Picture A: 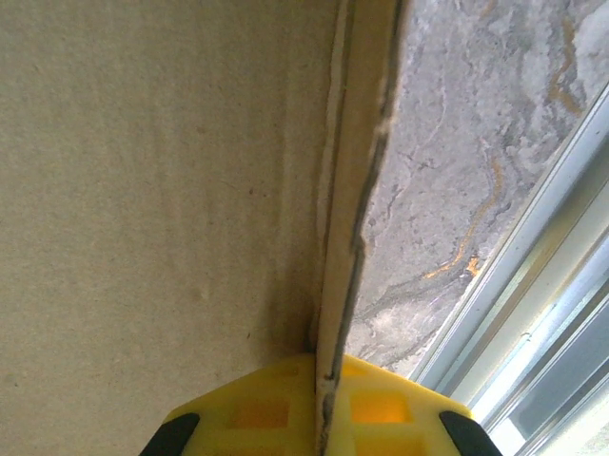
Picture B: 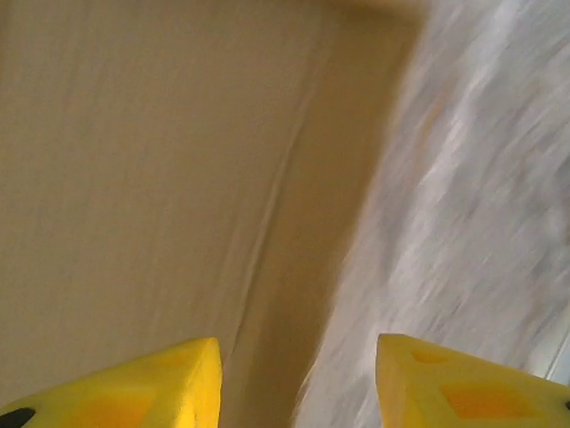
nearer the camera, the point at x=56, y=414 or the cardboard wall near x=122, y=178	the point at x=56, y=414
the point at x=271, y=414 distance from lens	15 centimeters
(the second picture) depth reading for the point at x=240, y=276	14 centimeters
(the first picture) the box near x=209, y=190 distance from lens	8 centimeters
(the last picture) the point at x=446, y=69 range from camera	13 centimeters
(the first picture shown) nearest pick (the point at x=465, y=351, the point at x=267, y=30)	the point at x=267, y=30
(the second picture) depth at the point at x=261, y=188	13 centimeters
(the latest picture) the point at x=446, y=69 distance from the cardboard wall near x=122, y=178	10 centimeters
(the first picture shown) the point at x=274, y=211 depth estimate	9 centimeters
